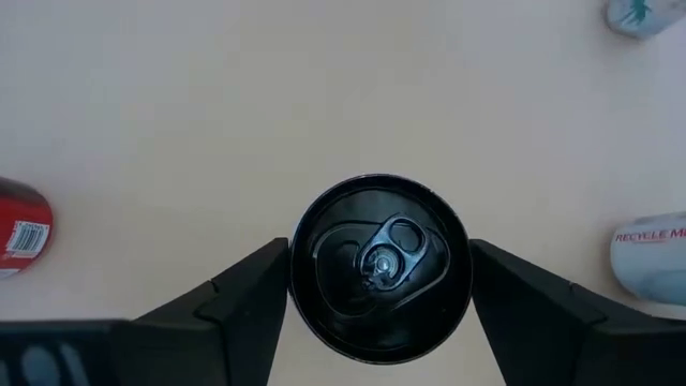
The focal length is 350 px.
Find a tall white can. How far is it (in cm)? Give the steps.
Pixel: (649, 241)
Edges: (648, 218), (648, 298)
Size in the image = 298 - 218 = 80 px
Physical size ≈ 5.9 cm
Depth = focal length × physical size / size in the image = 350 × 5.9 / 80 = 25.8 cm
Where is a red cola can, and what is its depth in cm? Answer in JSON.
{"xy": [27, 228], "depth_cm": 20.7}
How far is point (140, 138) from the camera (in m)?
0.254
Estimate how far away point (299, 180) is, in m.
0.262
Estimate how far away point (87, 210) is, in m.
0.239
